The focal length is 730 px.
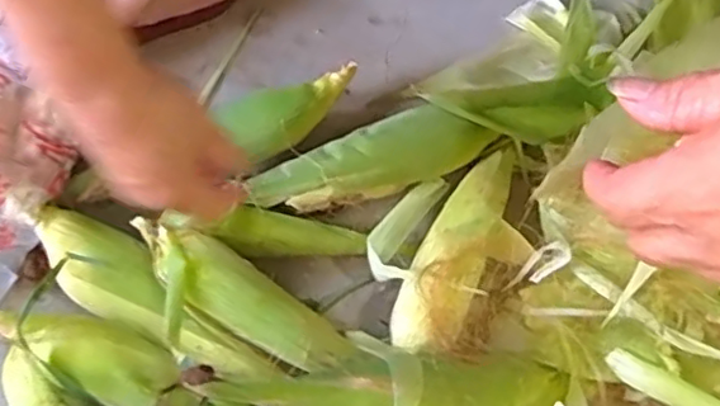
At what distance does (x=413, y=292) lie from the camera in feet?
1.82

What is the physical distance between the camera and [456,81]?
649 mm

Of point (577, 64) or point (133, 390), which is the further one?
point (577, 64)

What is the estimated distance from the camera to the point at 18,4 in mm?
331

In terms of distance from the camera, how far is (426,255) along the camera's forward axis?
0.57m

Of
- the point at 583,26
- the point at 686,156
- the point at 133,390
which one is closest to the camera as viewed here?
the point at 686,156

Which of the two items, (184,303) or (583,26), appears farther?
(583,26)

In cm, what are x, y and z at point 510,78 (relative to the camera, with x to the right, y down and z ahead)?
(13.5, -11.2, 65.7)

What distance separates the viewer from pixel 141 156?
0.40m

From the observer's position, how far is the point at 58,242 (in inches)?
22.48

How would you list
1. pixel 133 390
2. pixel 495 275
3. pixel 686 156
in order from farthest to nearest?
pixel 495 275
pixel 133 390
pixel 686 156

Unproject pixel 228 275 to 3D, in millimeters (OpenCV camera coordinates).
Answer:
(-95, 53, 529)

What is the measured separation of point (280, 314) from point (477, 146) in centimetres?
22.7

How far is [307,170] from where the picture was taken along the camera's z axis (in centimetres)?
59.6

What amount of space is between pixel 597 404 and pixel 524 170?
0.20m

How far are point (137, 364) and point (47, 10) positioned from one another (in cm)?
27.1

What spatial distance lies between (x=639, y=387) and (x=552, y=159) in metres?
0.19

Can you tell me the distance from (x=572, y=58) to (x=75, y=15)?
424 millimetres

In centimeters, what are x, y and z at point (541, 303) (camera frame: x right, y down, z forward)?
(14.5, 8.1, 58.3)

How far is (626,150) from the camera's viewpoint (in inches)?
20.23

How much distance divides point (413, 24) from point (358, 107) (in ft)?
0.38

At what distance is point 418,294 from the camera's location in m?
0.54

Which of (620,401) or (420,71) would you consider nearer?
(620,401)
